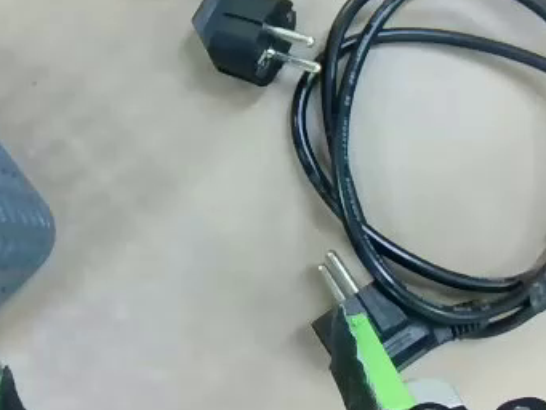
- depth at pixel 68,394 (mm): 231
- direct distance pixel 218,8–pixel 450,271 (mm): 144
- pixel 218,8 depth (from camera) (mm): 219
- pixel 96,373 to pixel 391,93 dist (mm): 175
